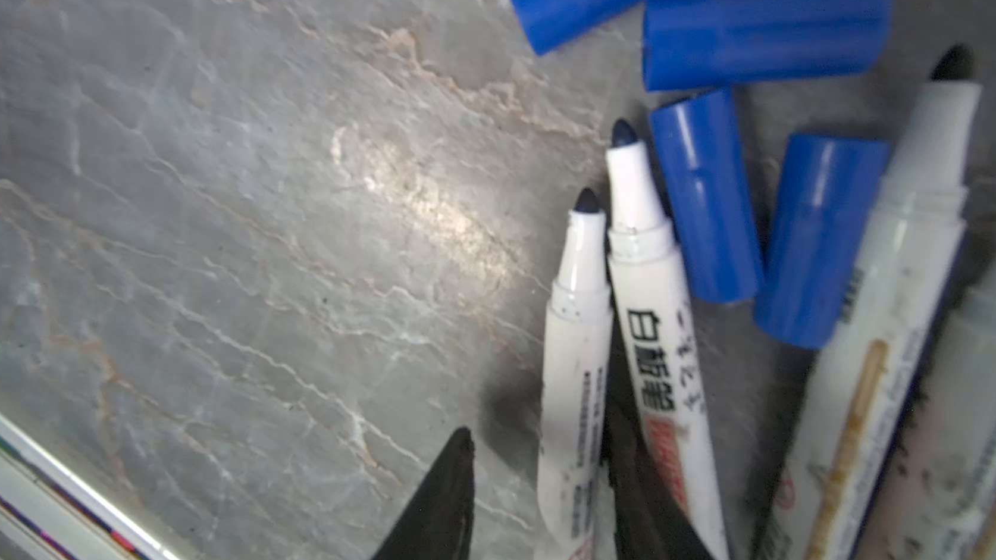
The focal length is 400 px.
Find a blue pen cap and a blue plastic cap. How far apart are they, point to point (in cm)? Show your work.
Blue pen cap: at (695, 127), depth: about 6.5 cm
Blue plastic cap: at (834, 169), depth: about 6.4 cm
Gap in the image plane: about 2.2 cm
Depth gap = 6.5 - 6.4 = 0.1 cm
Straight-line distance = sqrt(gap in the image plane^2 + depth gap^2) = sqrt(2.2^2 + 0.1^2) = 2.2 cm
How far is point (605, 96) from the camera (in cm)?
7.8
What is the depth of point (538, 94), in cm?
8.0
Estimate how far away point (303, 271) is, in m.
0.100
